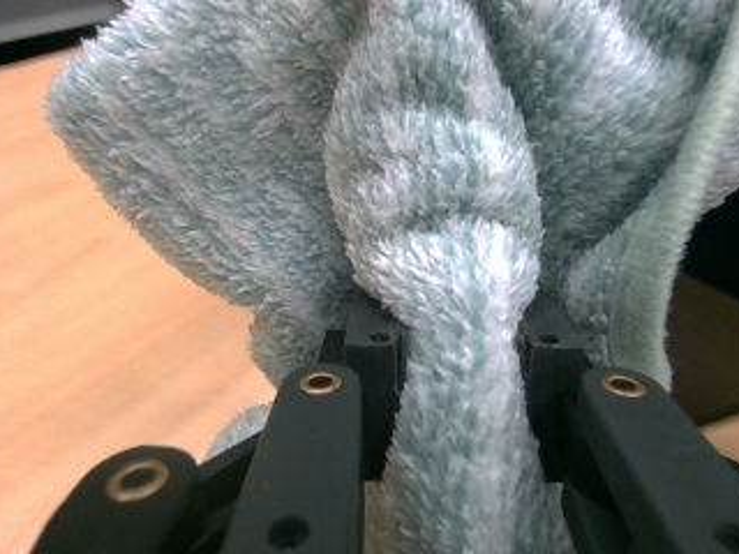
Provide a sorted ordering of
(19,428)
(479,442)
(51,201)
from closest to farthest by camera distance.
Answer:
(479,442), (19,428), (51,201)

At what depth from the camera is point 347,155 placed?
86 millimetres

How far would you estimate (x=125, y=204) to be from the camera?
94 mm

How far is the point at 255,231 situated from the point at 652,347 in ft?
0.25

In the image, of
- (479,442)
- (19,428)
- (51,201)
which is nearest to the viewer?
(479,442)

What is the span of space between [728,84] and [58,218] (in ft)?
0.91

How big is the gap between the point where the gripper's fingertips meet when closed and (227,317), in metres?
0.12

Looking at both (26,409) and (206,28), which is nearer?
(206,28)

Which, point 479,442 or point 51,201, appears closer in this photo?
point 479,442

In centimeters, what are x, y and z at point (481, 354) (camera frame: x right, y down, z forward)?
(1.7, 1.2, 7.6)

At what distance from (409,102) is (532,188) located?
0.99 inches

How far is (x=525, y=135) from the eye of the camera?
0.09 metres

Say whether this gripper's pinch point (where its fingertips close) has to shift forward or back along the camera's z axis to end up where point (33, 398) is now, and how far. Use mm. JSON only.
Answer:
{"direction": "forward", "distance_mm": 68}

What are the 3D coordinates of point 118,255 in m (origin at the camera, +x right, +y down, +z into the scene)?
(-0.115, -0.010, 0.236)

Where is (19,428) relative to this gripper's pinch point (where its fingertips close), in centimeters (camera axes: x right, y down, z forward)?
(-13.3, 4.3, 6.0)

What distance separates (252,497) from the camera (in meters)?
0.05

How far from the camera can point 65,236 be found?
0.801ft

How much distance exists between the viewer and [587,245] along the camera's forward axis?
0.304ft

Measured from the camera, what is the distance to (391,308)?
85 mm

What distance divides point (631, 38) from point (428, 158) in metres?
0.04

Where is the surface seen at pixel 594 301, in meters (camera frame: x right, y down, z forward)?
(0.042, 0.004, 0.091)

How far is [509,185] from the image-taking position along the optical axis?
0.08 meters

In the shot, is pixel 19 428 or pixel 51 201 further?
pixel 51 201

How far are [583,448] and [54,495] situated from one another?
6.30 inches

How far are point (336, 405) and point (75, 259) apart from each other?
21.2cm

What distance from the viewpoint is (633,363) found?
90mm

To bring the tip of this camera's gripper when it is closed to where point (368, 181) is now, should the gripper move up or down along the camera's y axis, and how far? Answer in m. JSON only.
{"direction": "up", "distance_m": 0.024}
